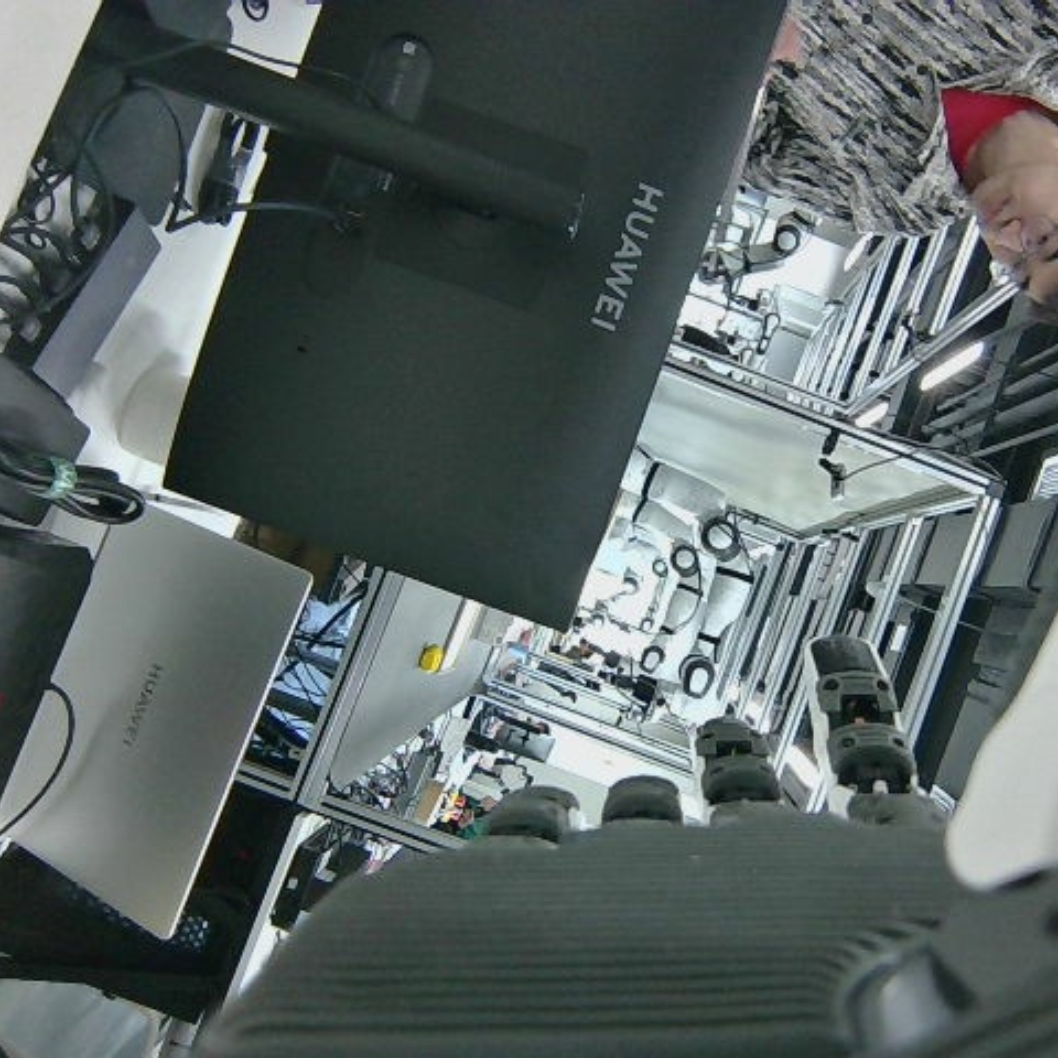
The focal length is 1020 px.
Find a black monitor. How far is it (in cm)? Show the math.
Position in the image: (422, 386)
Edges: (265, 171), (674, 317)
Size in pixels = sqrt((674 - 265)^2 + (317 - 171)^2) = 434 px
True size ≈ 31.3 cm
Depth = focal length * true size / size in pixels = 1020 * 31.3 / 434 = 73.6 cm
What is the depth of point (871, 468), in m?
2.411
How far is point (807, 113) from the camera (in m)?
1.365
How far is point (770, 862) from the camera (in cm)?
9.4
